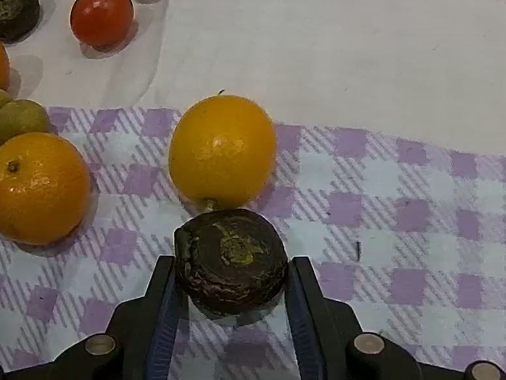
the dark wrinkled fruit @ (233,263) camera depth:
108mm
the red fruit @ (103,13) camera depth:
169mm
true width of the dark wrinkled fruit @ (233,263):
32mm
